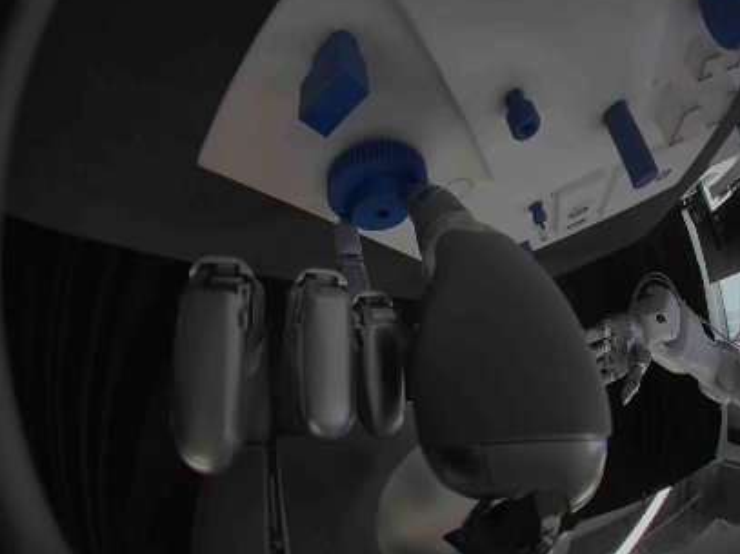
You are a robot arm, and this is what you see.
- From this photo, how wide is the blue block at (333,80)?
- 0.03m
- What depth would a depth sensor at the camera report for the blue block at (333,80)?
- 0.06m
